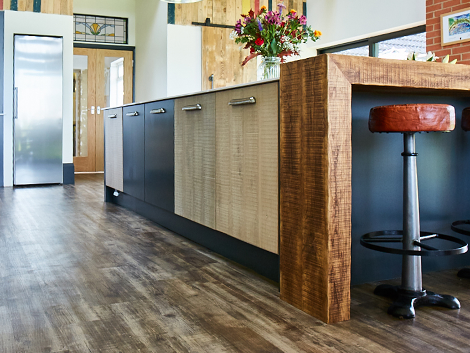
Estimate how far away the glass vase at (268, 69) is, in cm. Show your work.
Opposite edges: (261, 55), (261, 80)
Real span ≈ 13.4 cm
Span in the image = 80 - 55 = 25 px
Focal length ≈ 490 px
Depth = focal length · real span / span in the image = 490 · 13.4 / 25 = 262.6 cm
